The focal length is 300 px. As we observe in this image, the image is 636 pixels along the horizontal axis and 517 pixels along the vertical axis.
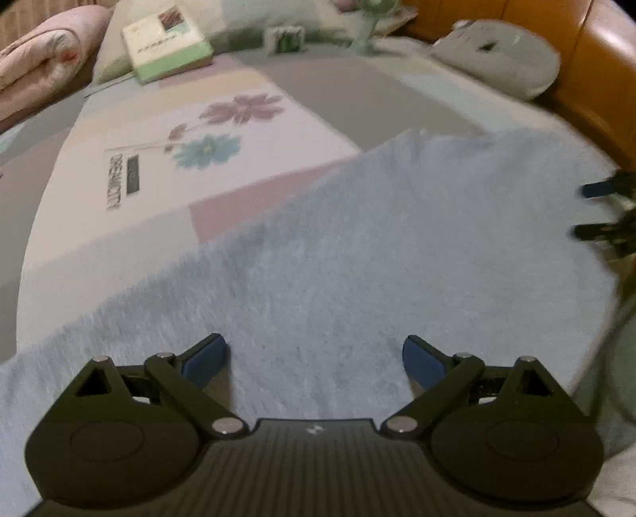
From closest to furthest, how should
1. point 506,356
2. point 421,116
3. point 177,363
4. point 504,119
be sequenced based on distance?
point 177,363
point 506,356
point 421,116
point 504,119

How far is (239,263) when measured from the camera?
179mm

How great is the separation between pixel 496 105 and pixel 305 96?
405 mm

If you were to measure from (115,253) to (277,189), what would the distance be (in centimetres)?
14.2

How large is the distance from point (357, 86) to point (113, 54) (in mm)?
599

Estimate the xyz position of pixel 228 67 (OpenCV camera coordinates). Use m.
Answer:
(-0.171, -0.400, 0.467)

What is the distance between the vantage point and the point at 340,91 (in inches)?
15.11

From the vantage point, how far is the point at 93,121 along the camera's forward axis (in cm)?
34.2

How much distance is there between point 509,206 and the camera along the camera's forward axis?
0.23 meters

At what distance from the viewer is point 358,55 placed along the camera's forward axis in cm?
54.7

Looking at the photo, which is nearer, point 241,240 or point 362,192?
point 241,240

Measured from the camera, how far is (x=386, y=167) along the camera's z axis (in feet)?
0.79

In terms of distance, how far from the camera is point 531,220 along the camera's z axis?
22.7 cm

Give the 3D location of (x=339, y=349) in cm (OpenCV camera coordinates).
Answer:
(1.3, 4.2, 15.3)

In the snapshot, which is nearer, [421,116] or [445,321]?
[445,321]

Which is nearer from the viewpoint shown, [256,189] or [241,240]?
[241,240]

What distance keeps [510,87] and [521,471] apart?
77.2 centimetres

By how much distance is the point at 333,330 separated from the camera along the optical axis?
0.16m

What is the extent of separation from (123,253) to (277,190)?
0.441 feet

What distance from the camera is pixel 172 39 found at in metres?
0.45

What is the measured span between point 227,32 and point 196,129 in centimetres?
44.3

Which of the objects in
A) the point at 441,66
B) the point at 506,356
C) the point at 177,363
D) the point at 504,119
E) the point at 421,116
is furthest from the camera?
the point at 441,66

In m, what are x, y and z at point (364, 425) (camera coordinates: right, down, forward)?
(0.012, 0.037, 0.062)
